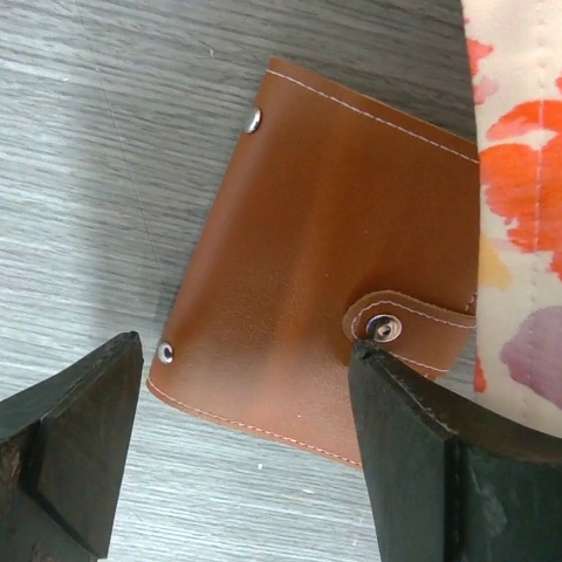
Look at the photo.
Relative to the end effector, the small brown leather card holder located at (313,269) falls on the right.
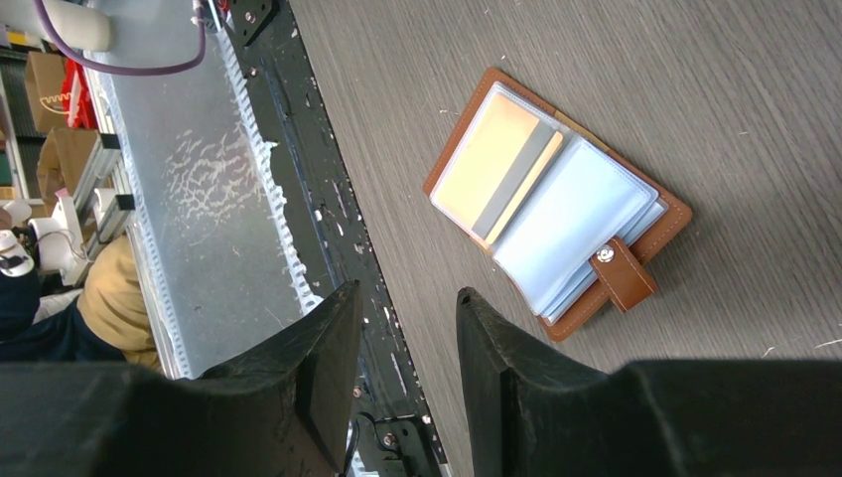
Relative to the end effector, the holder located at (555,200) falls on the right.
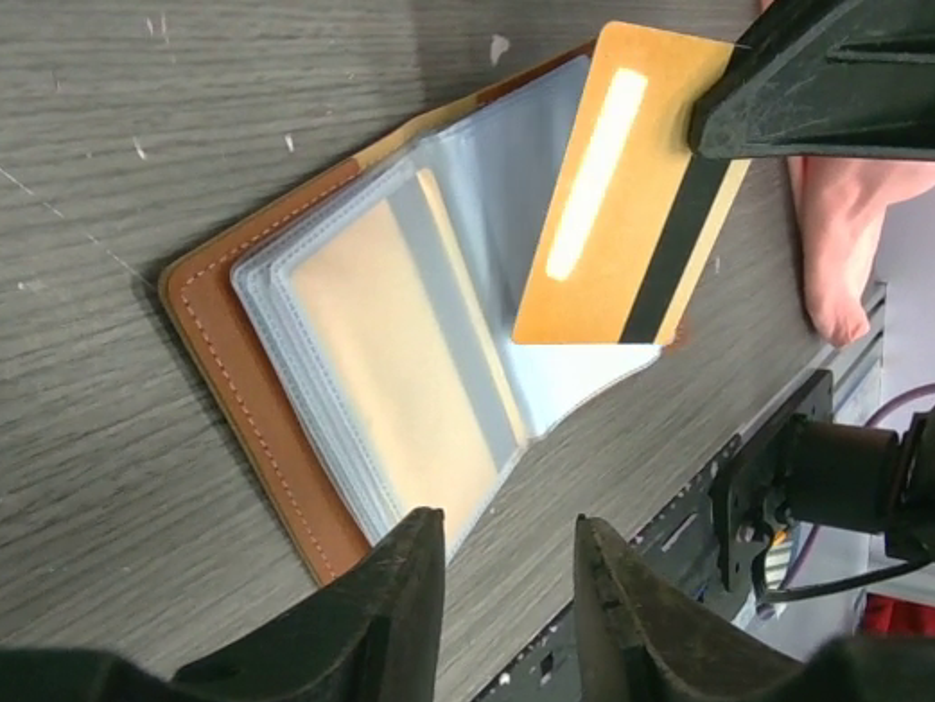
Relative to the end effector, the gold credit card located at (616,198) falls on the right.
